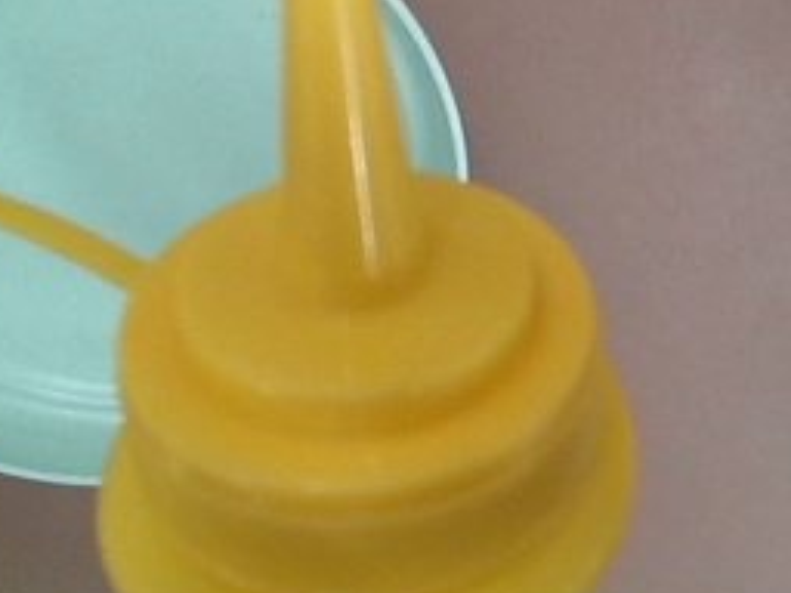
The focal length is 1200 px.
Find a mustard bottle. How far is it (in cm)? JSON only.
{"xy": [369, 486], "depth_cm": 8.5}
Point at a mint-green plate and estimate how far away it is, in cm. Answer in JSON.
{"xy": [41, 20], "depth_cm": 32.2}
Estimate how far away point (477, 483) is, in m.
0.088
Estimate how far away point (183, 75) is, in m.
0.339
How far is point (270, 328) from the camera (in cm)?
8.9
